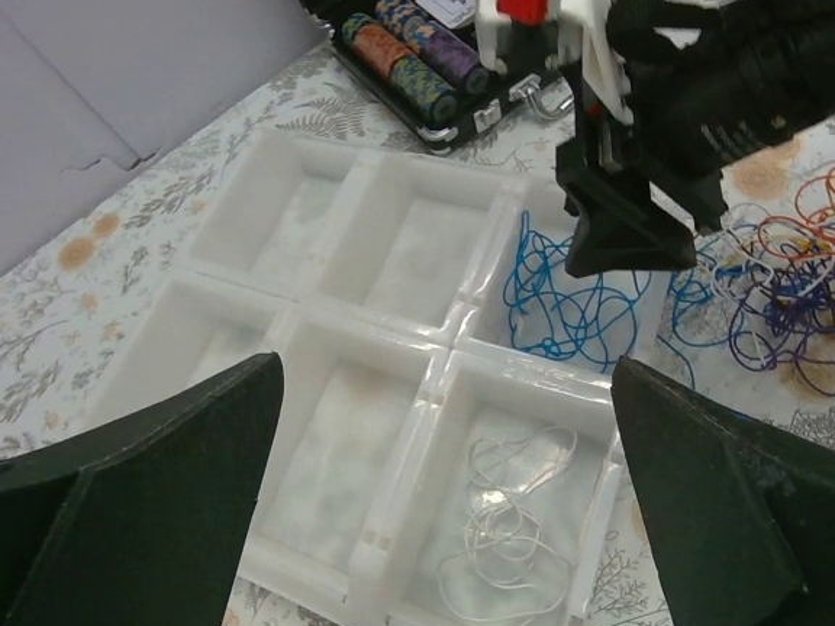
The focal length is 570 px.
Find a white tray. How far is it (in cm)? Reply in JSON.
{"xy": [355, 261], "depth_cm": 45.0}
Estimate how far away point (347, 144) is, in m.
0.516
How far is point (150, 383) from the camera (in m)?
0.442
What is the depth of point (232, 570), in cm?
11.8
